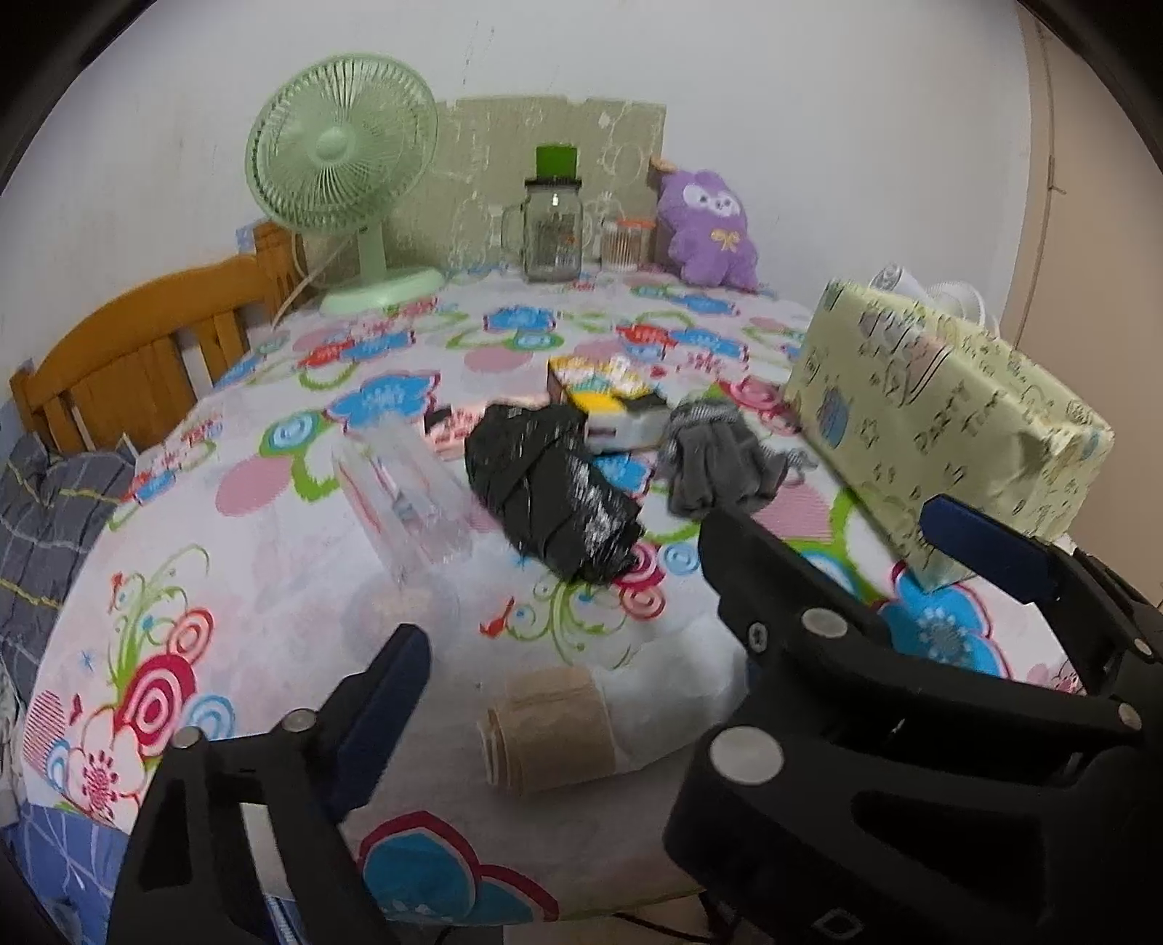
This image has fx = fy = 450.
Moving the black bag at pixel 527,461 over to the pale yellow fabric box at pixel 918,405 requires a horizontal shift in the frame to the right.
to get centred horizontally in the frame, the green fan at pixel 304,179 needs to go right.
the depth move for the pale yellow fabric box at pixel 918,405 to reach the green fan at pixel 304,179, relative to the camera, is farther
